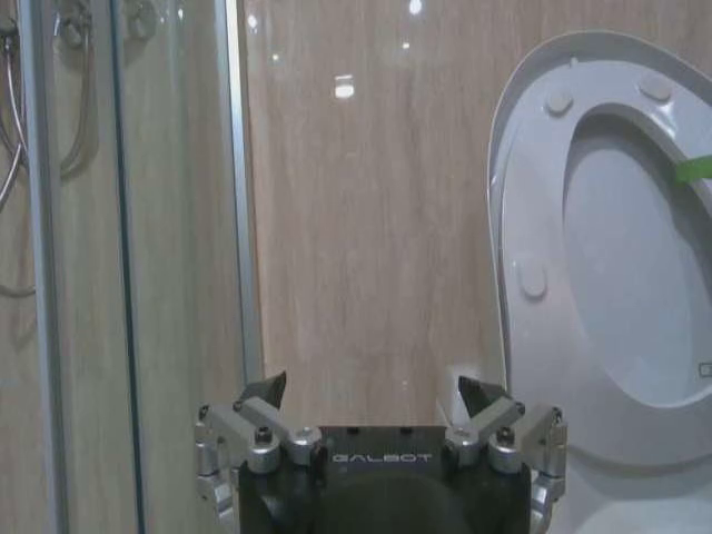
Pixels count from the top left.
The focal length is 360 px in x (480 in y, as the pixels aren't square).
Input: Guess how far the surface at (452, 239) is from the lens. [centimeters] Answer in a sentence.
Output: In this image, the depth of the surface at (452, 239) is roughly 78.4 cm.
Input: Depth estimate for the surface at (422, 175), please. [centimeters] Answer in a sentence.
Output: Relative to the camera, the surface at (422, 175) sits at a depth of 79.4 cm.
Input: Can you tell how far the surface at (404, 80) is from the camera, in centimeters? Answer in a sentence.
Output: The surface at (404, 80) lies at roughly 80.9 cm from the camera.
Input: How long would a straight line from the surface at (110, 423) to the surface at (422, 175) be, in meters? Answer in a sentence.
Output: As the crow flies, the surface at (110, 423) to the surface at (422, 175) is 0.771 m.
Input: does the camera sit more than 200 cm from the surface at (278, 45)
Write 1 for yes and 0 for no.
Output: 0
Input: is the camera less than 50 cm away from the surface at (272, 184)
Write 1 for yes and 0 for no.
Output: 0
